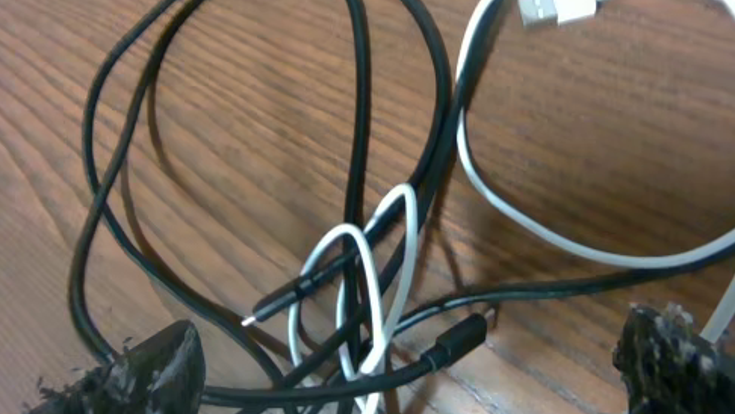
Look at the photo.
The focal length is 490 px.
> What's the camera's distance to the surface at <611, 352>? In centimeters, please. Roughly is fine.
Approximately 15cm
> What's the camera's distance to the surface at <283, 68>? In centimeters, please. Roughly is fine.
Approximately 23cm
> What's the camera's distance to the surface at <257, 250>? In centimeters, please. Roughly is fine.
Approximately 21cm
> What's the camera's distance to the surface at <159, 100>? In centimeters, please. Roughly is fine.
Approximately 25cm
> What's the camera's distance to the surface at <645, 227>? In centimeters, please. Roughly is fine.
Approximately 15cm
